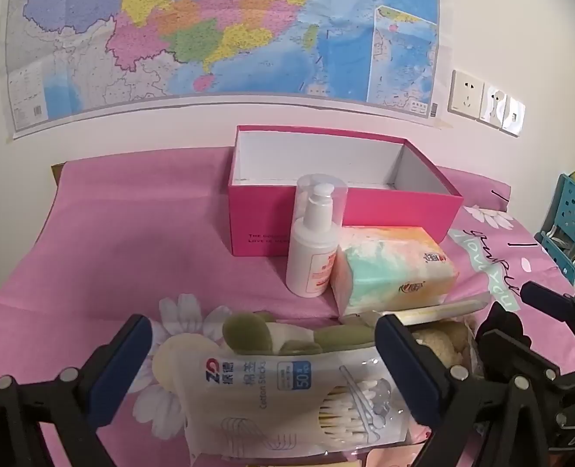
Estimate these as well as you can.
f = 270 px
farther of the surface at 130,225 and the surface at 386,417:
The surface at 130,225.
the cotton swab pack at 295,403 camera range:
13.1 centimetres.
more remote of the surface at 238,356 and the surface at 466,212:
The surface at 466,212.
